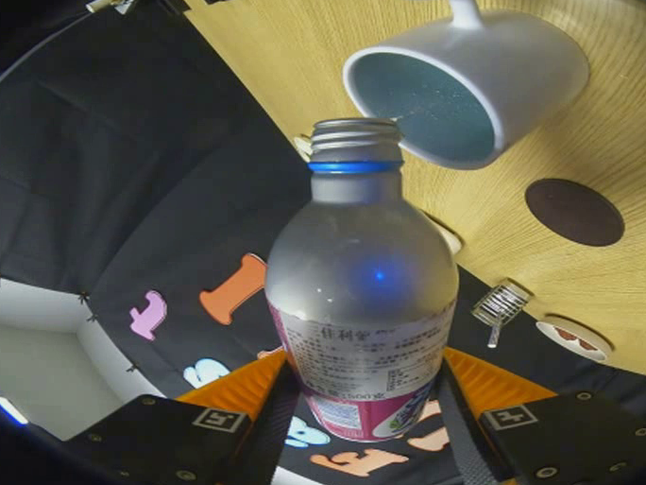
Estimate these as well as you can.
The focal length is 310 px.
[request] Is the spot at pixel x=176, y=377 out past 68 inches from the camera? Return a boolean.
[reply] False
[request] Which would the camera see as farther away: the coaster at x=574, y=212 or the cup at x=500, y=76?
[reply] coaster
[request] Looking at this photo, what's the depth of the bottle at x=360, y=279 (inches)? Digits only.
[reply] 3.1
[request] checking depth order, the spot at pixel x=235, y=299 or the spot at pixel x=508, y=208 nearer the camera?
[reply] spot at pixel x=508, y=208
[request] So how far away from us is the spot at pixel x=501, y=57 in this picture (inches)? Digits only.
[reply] 2.6
